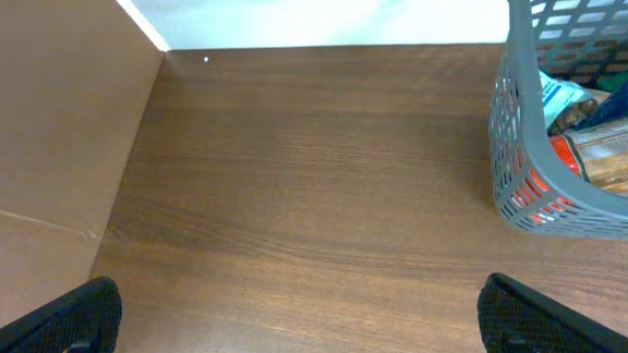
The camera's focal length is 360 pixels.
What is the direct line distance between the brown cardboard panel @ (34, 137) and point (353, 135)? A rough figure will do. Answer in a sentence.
Going straight from the brown cardboard panel @ (34, 137) to point (353, 135) covers 50 cm.
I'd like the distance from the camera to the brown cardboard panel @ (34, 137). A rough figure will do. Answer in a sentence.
The camera is separated from the brown cardboard panel @ (34, 137) by 51 cm.
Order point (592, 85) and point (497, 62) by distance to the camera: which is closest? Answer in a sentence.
Of point (497, 62) and point (592, 85), the one nearer the lens is point (592, 85).
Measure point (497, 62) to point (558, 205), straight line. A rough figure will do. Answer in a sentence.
The estimated distance from point (558, 205) to point (497, 62) is 39 cm.
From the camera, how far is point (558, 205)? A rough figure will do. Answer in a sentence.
Point (558, 205) appears at a camera distance of 31 cm.
